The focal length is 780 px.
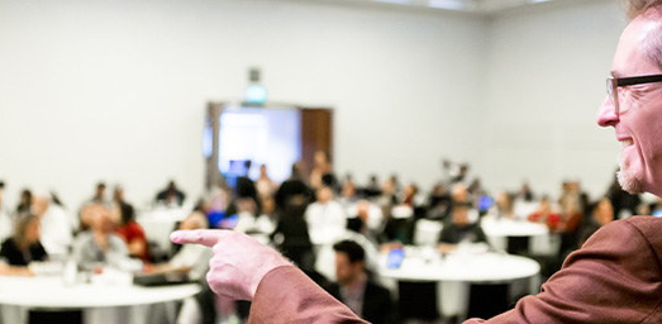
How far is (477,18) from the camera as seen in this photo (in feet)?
53.9

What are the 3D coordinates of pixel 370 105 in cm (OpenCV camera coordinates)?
(77, -110, 1529)

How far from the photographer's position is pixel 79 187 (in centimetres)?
1301

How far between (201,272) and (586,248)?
16.4 ft

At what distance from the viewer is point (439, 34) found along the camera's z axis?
1599 centimetres

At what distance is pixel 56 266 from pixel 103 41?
809 cm

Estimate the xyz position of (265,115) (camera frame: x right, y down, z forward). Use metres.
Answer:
(-1.21, -0.85, 14.34)

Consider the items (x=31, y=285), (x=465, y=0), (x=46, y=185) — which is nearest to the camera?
(x=31, y=285)

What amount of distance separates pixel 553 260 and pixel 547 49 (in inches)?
367

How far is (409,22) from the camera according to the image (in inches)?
615

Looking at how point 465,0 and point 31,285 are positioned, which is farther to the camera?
point 465,0

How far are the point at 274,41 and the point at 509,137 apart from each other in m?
5.32

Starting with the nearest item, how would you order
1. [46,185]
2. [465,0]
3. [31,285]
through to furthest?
1. [31,285]
2. [46,185]
3. [465,0]

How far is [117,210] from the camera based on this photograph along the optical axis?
8043 millimetres

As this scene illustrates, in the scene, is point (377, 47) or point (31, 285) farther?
point (377, 47)

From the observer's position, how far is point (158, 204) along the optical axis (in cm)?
1137

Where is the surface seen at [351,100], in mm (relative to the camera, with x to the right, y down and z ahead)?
(393, -1187, 15074)

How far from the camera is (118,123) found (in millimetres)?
13307

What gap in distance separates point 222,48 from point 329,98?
7.42 ft

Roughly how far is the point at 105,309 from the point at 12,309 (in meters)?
0.62

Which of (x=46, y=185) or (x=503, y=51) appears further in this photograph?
(x=503, y=51)

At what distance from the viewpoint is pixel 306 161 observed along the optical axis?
1463cm

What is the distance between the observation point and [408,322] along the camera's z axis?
5703 millimetres
